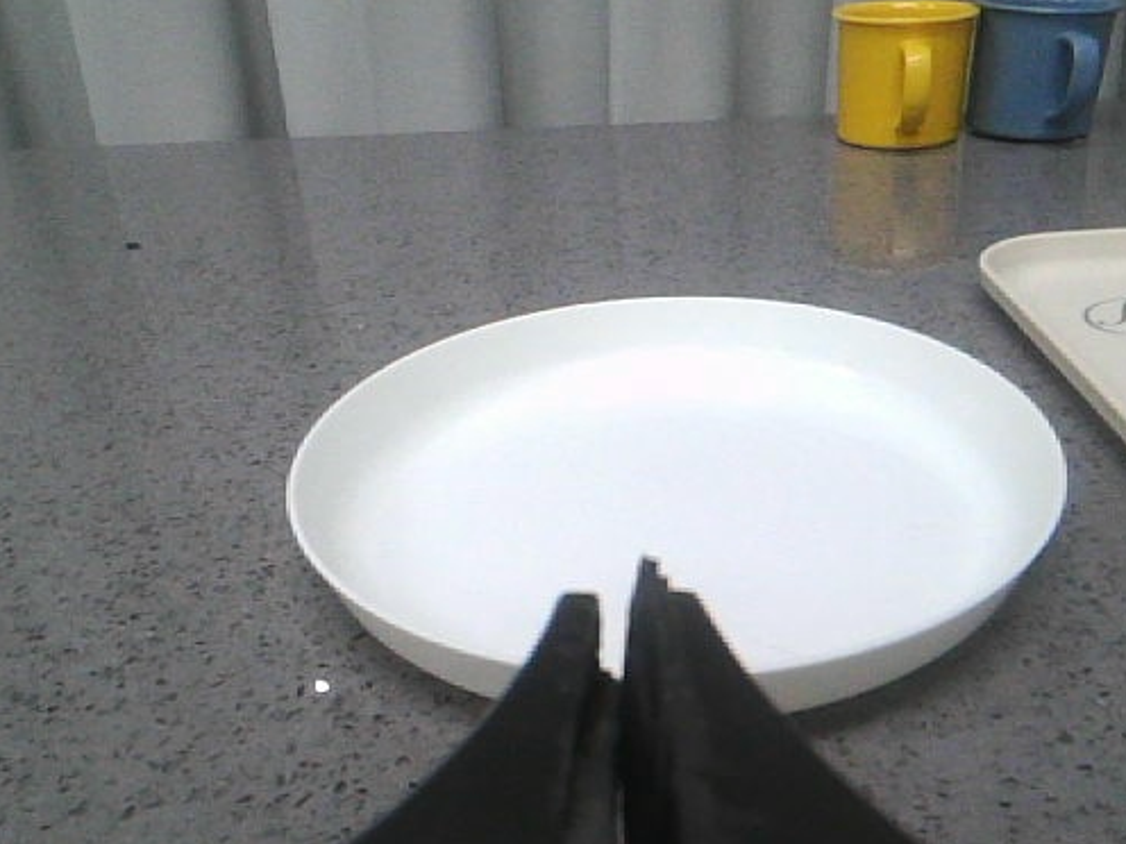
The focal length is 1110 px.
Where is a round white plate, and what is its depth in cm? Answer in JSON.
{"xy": [677, 493], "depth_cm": 28.6}
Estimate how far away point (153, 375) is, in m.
0.368
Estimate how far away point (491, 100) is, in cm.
69.0
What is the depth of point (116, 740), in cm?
21.2
